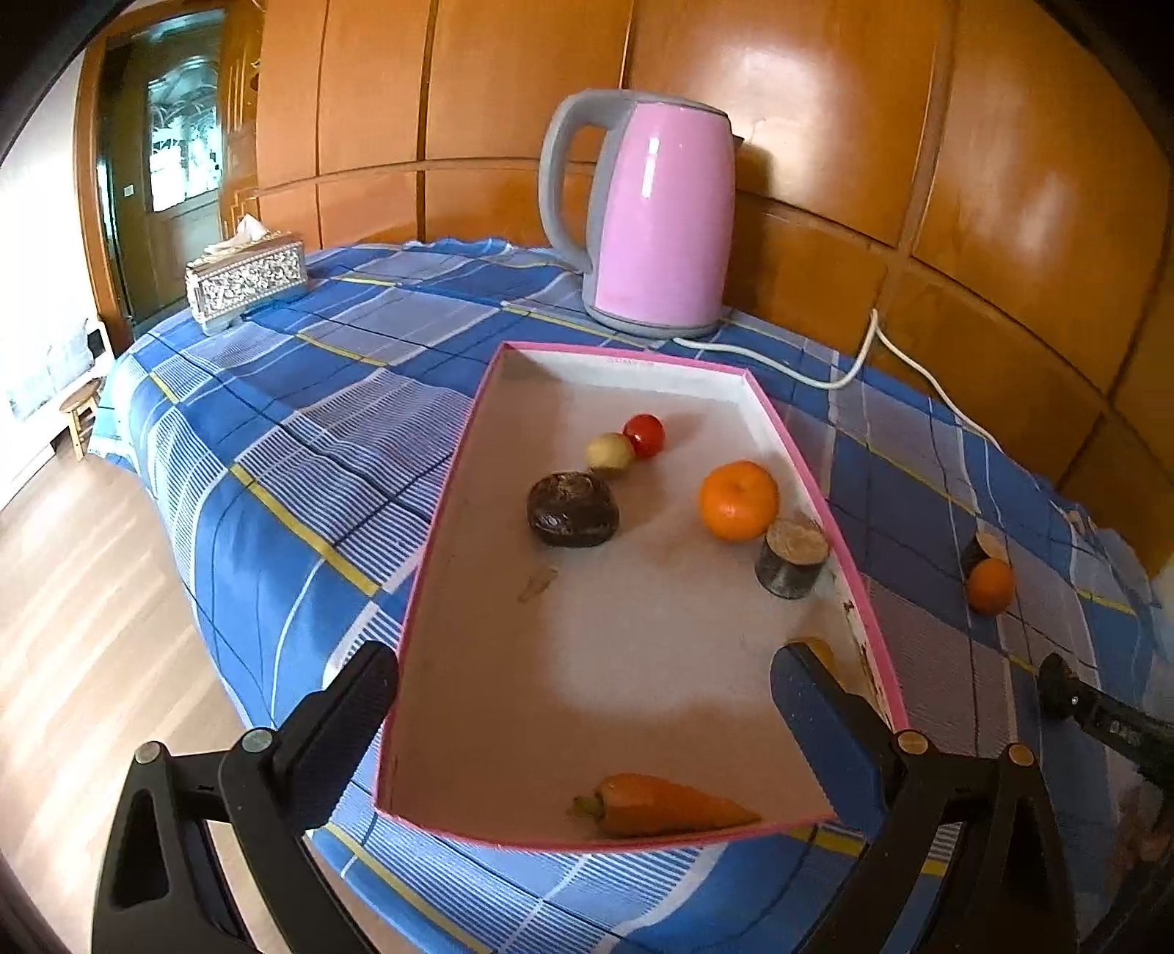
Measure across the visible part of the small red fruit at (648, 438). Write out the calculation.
Physical span ≈ 2.7 cm
Opposite edges: (634, 415), (658, 454)
Span in the image = sqrt((658 - 634)^2 + (454 - 415)^2) = 46 px
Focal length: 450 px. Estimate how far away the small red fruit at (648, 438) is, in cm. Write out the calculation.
Depth = focal length * physical span / span in the image = 450 * 2.7 / 46 = 26.4 cm
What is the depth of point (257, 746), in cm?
5.8
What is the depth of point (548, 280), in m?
0.519
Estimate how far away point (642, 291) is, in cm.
38.6
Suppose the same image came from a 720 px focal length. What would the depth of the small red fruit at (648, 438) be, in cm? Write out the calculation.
Depth = focal length * physical span / span in the image = 720 * 2.7 / 46 = 42.3 cm
